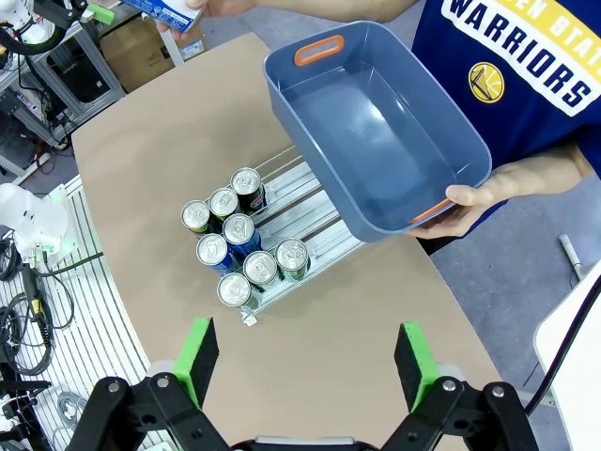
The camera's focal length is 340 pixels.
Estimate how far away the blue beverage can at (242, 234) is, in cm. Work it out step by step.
True span ≈ 4.9 cm
Endpoints: (228, 243), (255, 227)
Span in pixels = √((255 − 228)² + (243 − 227)²) = 31 px
Depth = focal length × true span ÷ span in pixels = 340 × 4.9 ÷ 31 = 53.7 cm
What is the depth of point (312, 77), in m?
0.48
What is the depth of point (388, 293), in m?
0.64
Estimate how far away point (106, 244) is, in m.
0.68
